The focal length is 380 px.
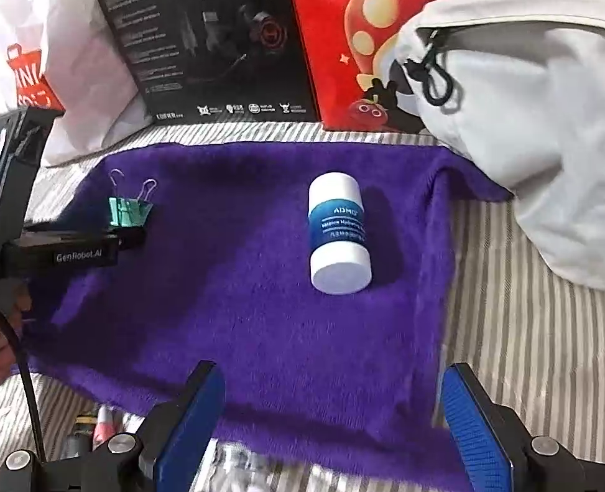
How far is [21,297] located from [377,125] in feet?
1.018

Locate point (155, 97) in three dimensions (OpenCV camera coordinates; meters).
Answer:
(-0.170, -0.170, 0.392)

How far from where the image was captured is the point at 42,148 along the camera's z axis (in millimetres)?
192

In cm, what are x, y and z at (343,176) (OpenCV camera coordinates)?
(2.7, -4.6, 25.1)

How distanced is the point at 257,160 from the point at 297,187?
39 millimetres

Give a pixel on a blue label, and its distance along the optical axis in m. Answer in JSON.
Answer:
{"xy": [339, 234], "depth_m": 0.221}

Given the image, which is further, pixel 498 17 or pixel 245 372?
pixel 245 372

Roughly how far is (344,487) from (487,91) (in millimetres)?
224

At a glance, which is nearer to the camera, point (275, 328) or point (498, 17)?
point (498, 17)

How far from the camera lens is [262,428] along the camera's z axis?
0.167 metres

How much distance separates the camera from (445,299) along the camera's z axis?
18.9cm

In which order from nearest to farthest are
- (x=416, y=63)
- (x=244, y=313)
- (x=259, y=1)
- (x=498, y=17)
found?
(x=498, y=17), (x=416, y=63), (x=244, y=313), (x=259, y=1)

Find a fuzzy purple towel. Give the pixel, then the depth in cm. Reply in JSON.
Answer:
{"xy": [264, 293], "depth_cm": 24.9}

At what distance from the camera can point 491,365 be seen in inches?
7.54

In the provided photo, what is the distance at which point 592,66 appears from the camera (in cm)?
11.3

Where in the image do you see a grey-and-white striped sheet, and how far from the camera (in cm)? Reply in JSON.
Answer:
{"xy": [575, 436], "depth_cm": 15.1}

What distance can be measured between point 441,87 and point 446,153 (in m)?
0.057

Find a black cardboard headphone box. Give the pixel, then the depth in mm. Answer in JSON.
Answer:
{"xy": [202, 26], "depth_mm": 302}

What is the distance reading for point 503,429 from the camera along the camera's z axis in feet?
0.238

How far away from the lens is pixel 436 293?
0.191 meters

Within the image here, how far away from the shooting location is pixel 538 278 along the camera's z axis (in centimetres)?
21.5
